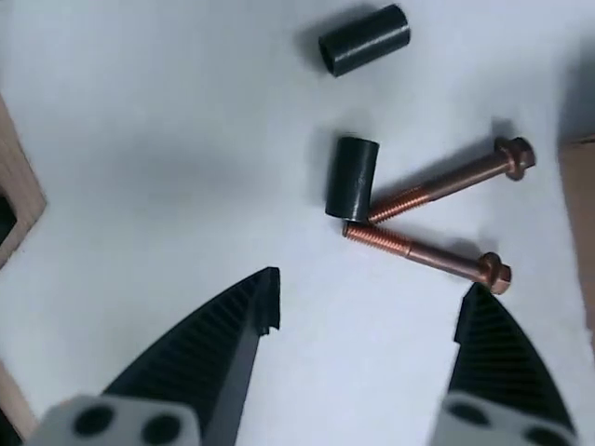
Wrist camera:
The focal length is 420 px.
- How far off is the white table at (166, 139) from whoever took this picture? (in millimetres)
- Approximately 174 millimetres.
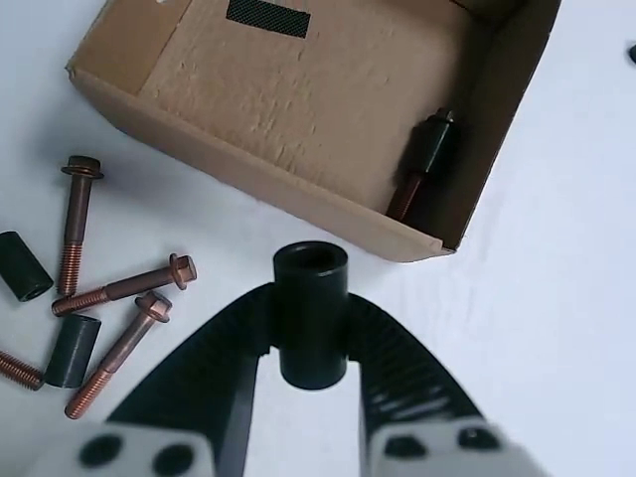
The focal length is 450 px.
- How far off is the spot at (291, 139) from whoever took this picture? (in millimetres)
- Approximately 273 millimetres.
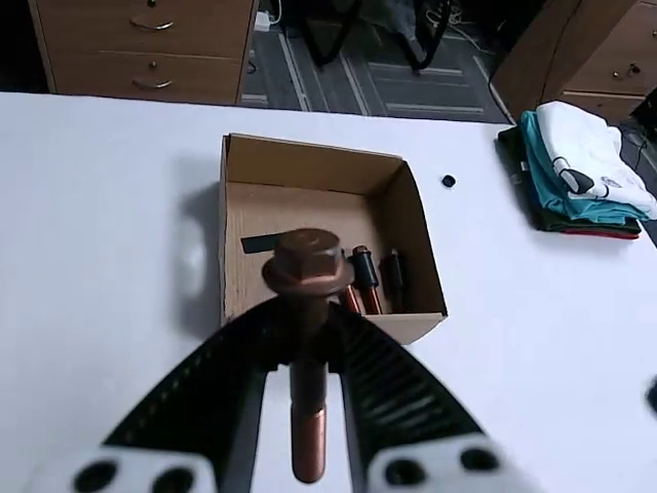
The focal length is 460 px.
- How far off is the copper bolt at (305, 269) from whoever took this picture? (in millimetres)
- Approximately 114 millimetres.
